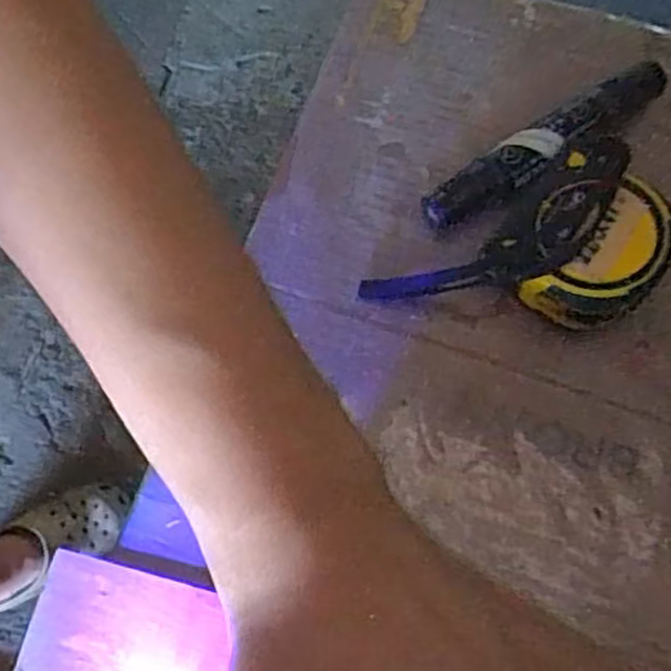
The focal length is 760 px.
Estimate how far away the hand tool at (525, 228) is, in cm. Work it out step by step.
Edges: (380, 302), (625, 142)
Actual size parallel to the image plane ≈ 12.8 cm
Size in pixels = sqrt((625 - 380)^2 + (302 - 142)^2) = 293 px
Distance from the camera = focal length * actual size / size in pixels = 760 * 12.8 / 293 = 33.2 cm
